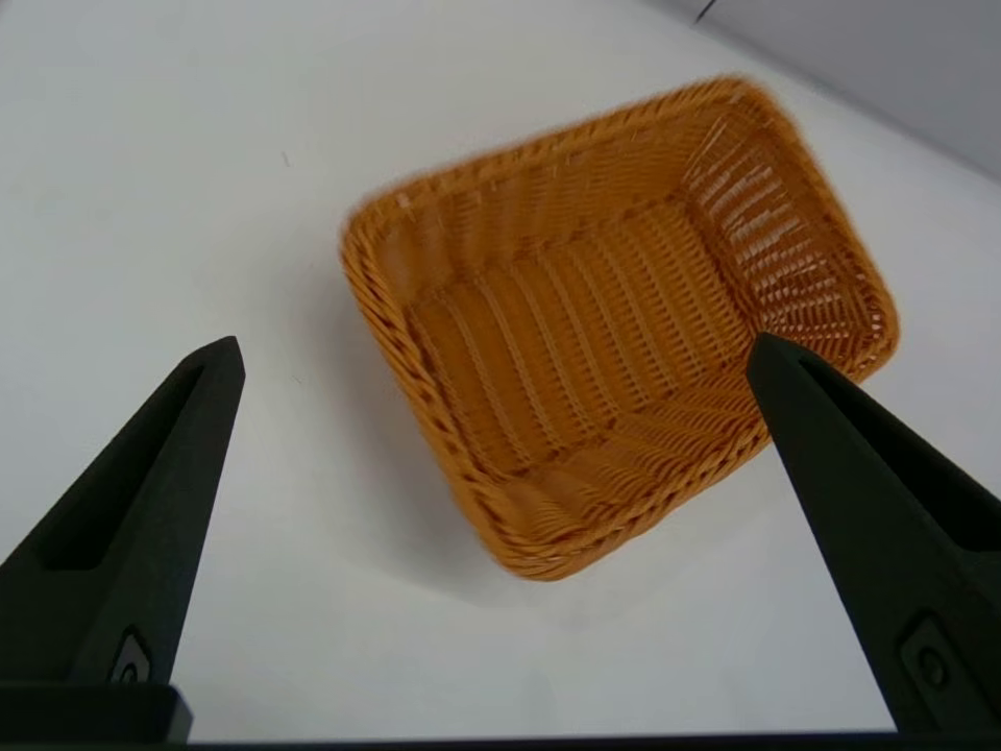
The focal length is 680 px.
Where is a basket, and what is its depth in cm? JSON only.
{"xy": [574, 269], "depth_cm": 43.1}
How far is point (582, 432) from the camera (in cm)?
40.6
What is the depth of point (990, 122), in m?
0.521
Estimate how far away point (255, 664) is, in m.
0.333
